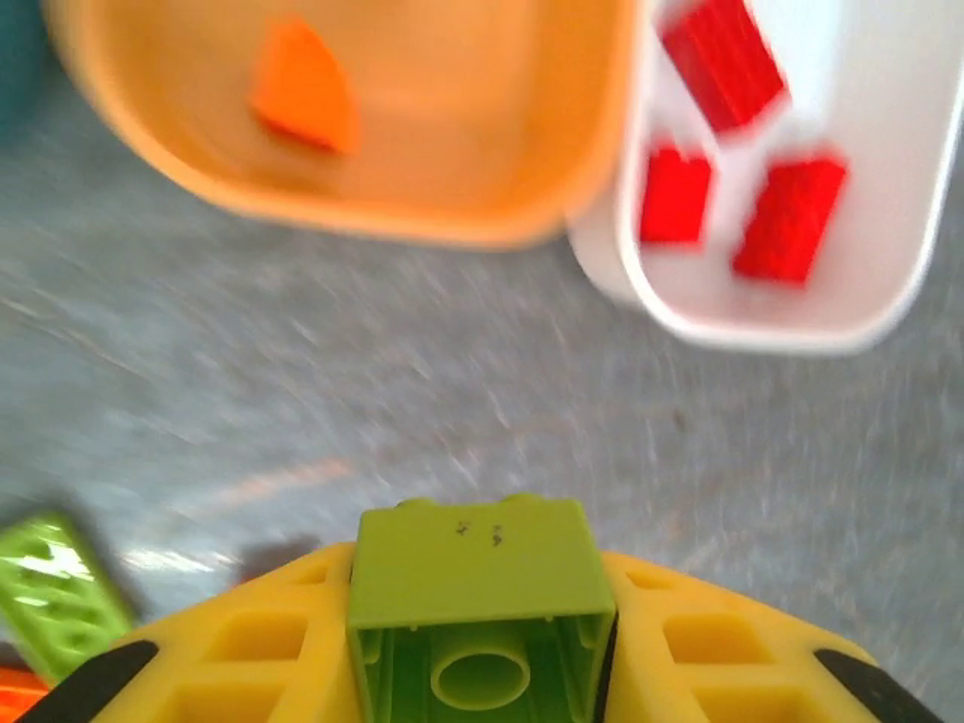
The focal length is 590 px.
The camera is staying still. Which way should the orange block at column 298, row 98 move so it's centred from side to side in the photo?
right
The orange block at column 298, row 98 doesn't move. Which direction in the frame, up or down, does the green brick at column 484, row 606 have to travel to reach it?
up
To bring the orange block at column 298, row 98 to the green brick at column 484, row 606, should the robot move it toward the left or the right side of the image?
right
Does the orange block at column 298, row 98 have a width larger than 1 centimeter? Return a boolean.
true
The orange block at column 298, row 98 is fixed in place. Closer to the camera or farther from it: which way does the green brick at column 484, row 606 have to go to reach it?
farther
